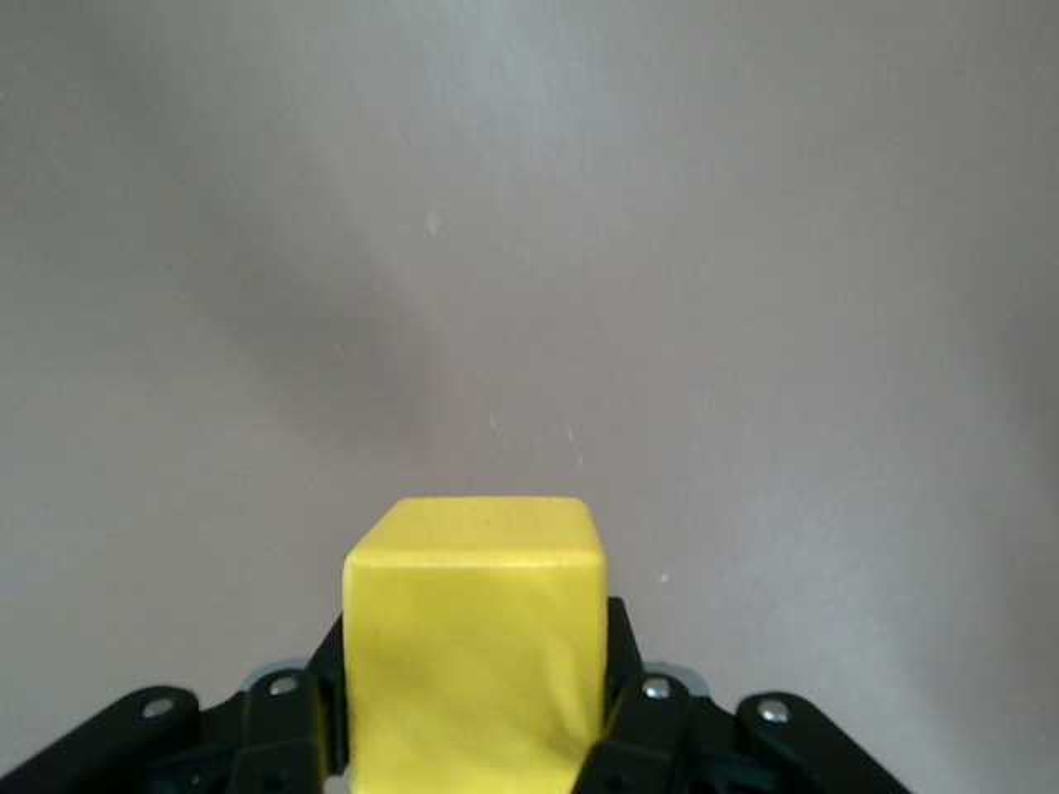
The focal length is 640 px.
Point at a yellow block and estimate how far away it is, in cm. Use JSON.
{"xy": [475, 596], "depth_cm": 11.8}
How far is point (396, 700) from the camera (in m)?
0.118
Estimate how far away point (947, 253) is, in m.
0.285
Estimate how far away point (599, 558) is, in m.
0.122
